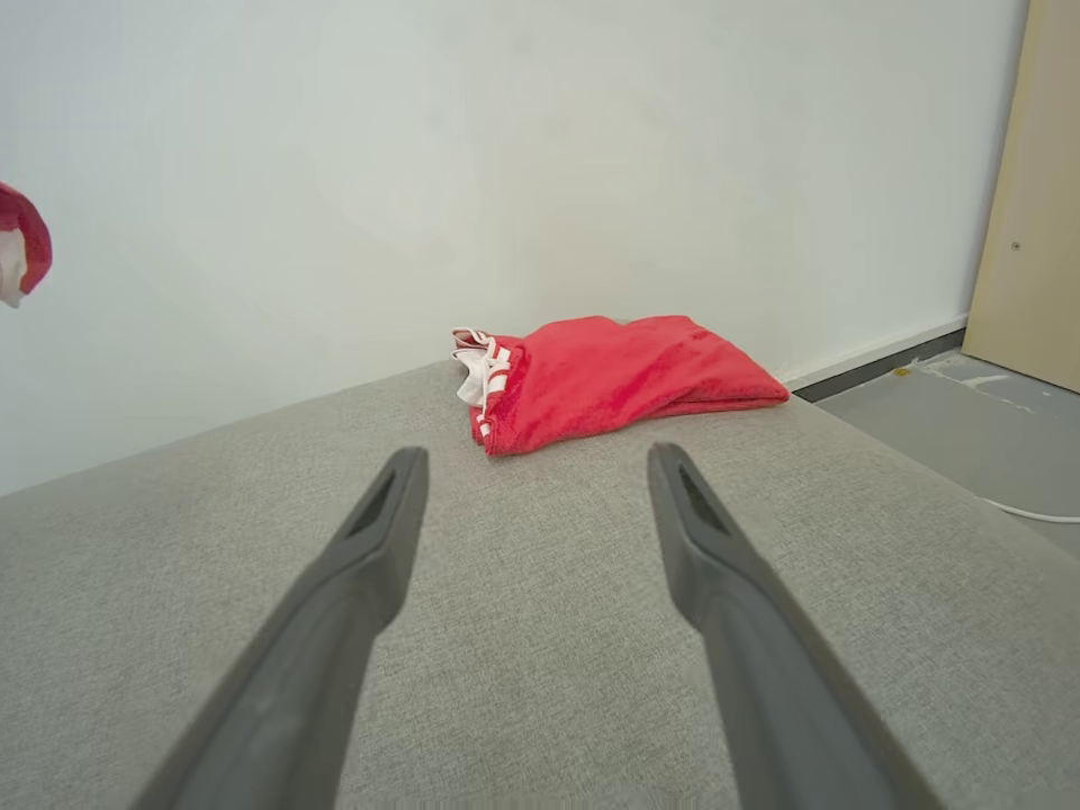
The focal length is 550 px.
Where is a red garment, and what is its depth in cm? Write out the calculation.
Position in the image: (594, 375)
Opposite edges: (482, 392), (758, 366)
Size in the image = sqrt((758 - 482)^2 + (392 - 366)^2) = 277 px
True size: about 18.9 cm
Depth = focal length * true size / size in the image = 550 * 18.9 / 277 = 37.5 cm
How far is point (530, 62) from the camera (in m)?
0.60
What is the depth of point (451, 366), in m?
0.50
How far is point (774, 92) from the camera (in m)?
0.71
